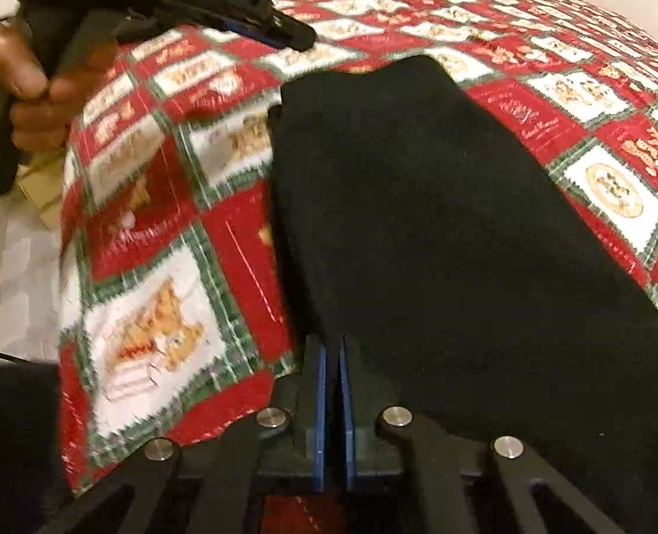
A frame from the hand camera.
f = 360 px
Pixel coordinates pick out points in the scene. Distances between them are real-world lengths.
The distance from the point at (x=116, y=257) to the point at (x=315, y=191) is 120 mm.
The distance between the lens and the point at (x=538, y=212) is 160 mm.
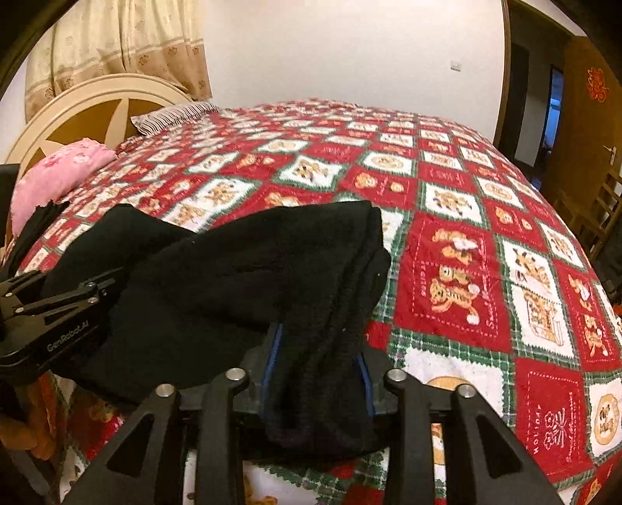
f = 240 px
The distance from the point at (x=314, y=469) to the point at (x=414, y=353) is 87 mm.
The distance between the lens and the point at (x=414, y=353) is 128 mm.
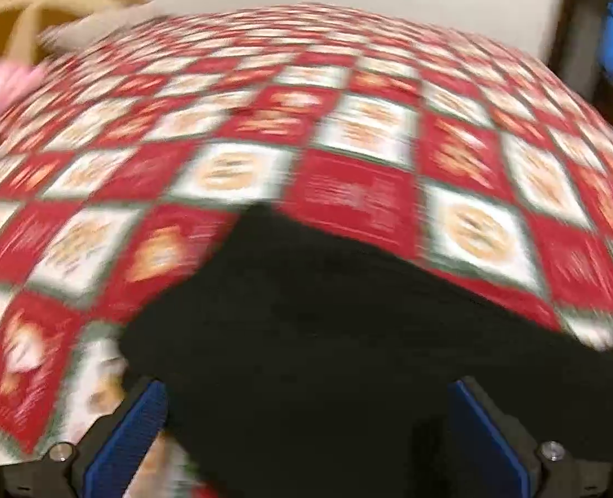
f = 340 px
The distance from the point at (x=371, y=272) to the point at (x=48, y=333) is 193 mm.
The distance between the lens and the point at (x=48, y=333) is 156 mm.
